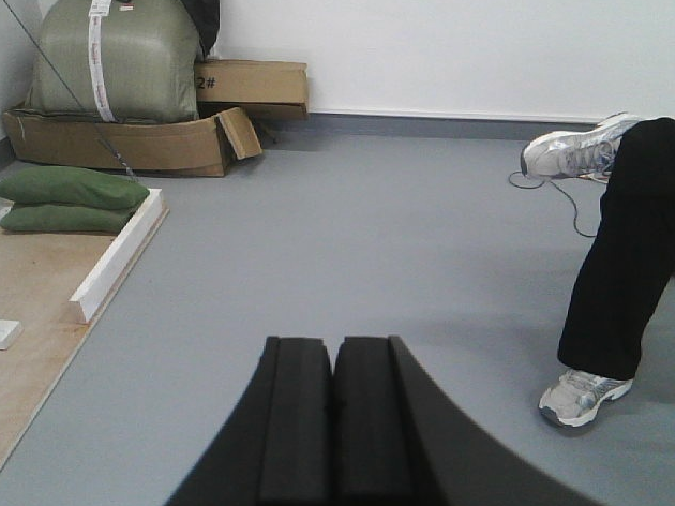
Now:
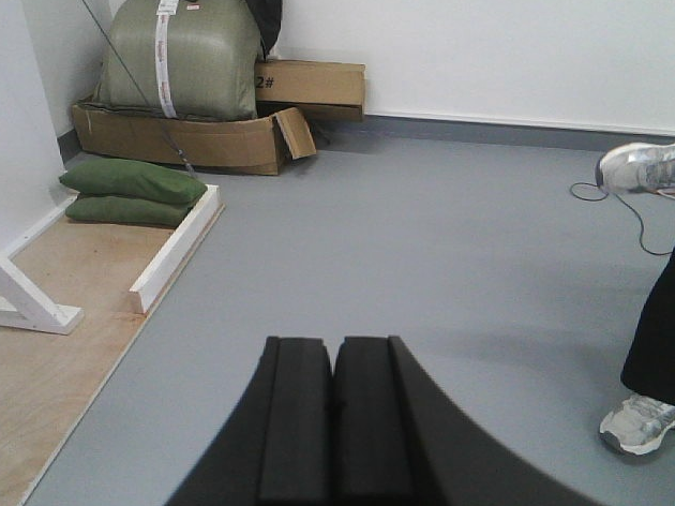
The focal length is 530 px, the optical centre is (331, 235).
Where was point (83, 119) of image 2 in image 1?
[15, 127]
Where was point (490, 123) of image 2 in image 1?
[431, 118]
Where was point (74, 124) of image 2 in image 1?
[6, 132]
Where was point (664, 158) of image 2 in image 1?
[582, 145]
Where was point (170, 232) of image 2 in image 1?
[112, 238]
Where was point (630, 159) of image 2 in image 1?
[551, 147]
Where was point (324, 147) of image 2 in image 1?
[270, 146]
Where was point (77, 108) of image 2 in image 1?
[9, 116]
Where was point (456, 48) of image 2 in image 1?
[395, 45]
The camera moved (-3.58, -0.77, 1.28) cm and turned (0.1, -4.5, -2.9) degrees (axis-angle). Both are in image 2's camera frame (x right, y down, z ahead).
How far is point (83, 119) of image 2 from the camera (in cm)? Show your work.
Same point in image 1: (15, 127)
Lens distortion: small
Without the rotation = (15, 127) rotated by (-0.1, 4.5, 2.9) degrees = (75, 118)
Shift in x = 75 - 83 = -8 px, too small to triangulate
Estimated depth ≈ 224.8 cm
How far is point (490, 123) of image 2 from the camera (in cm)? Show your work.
Same point in image 1: (431, 118)
Lens distortion: small
Without the rotation = (431, 118) rotated by (-0.1, 4.5, 2.9) degrees = (481, 123)
Shift in x = 481 - 490 = -9 px, too small to triangulate
Estimated depth ≈ 257.4 cm
